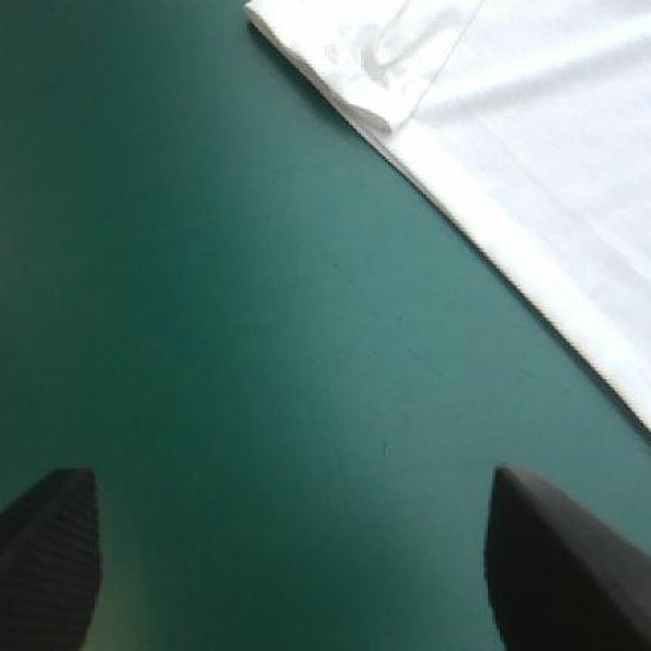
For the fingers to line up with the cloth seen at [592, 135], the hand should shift 0.147 m to the right.
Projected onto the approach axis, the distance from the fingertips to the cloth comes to 0.271 m.
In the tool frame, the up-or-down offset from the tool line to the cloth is 0.028 m up.
